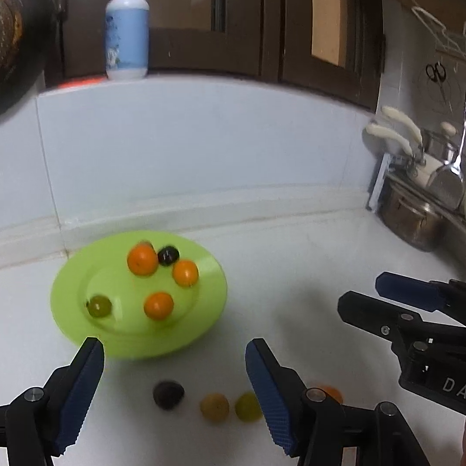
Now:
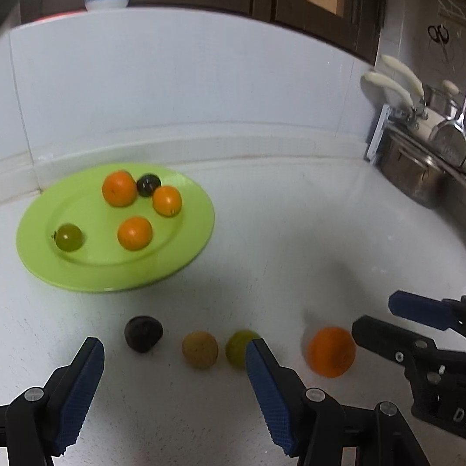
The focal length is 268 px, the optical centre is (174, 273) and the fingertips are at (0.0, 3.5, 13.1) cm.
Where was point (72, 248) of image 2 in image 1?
[102, 316]
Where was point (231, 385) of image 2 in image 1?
[240, 435]
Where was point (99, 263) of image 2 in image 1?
[127, 332]
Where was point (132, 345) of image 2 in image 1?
[158, 403]
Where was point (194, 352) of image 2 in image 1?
[210, 410]
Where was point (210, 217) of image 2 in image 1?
[224, 286]
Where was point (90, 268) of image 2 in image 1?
[119, 336]
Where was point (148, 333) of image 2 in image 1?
[172, 394]
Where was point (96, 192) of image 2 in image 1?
[121, 260]
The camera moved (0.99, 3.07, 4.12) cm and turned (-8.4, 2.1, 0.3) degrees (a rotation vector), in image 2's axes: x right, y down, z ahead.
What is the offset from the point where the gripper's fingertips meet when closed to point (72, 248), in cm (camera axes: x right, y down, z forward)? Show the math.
Same point in image 1: (102, 316)
Lens distortion: too large to triangulate
Depth ≈ 25.0 cm
Right of the camera ≈ -10.0 cm
Down from the camera ≈ -2.4 cm
Offset = (right, down, depth) − fingertips = (-10.0, -2.4, 25.0) − (0.0, 3.5, 13.1) = (-10.0, -5.9, 11.9) cm
Between the fingers? no
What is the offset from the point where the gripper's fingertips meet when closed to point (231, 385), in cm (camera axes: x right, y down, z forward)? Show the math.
Same point in image 1: (240, 435)
Lens distortion: too large to triangulate
Depth ≈ 17.9 cm
Right of the camera ≈ 4.1 cm
Down from the camera ≈ 8.1 cm
Offset = (right, down, depth) − fingertips = (4.1, 8.1, 17.9) − (0.0, 3.5, 13.1) = (4.1, 4.6, 4.8) cm
Between the fingers? no
